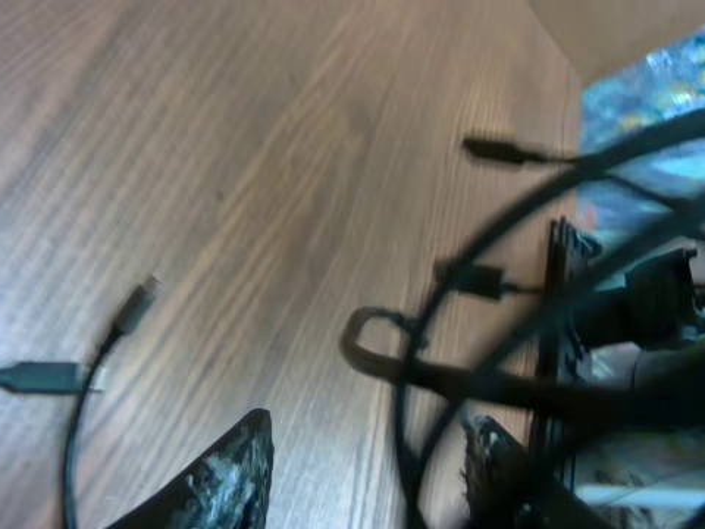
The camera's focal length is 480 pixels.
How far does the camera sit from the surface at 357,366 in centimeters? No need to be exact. 35
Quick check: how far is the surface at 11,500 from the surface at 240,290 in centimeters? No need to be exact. 15
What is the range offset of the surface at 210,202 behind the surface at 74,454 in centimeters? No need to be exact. 8
